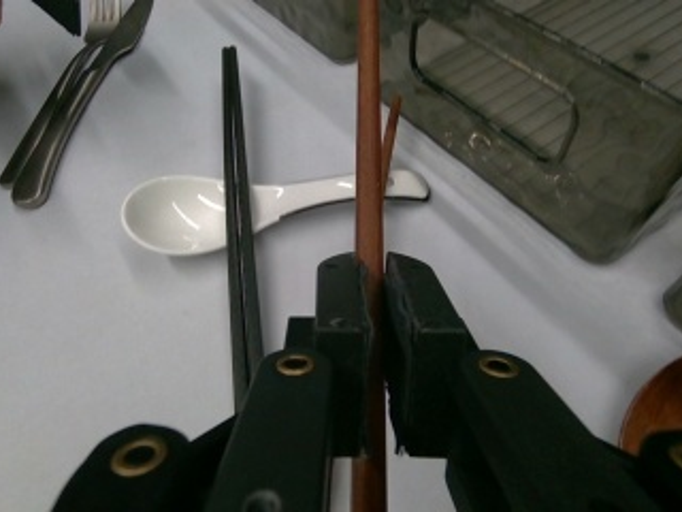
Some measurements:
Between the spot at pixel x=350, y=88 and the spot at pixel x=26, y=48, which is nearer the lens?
The spot at pixel x=350, y=88.
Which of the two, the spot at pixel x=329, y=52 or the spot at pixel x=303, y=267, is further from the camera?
The spot at pixel x=329, y=52.
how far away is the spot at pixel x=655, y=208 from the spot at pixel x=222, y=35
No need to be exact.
About 27 cm.
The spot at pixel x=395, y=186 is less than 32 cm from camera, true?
Yes.
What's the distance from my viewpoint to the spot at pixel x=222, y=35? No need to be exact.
About 31 cm.
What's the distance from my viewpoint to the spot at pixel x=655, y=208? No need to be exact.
About 16 cm.
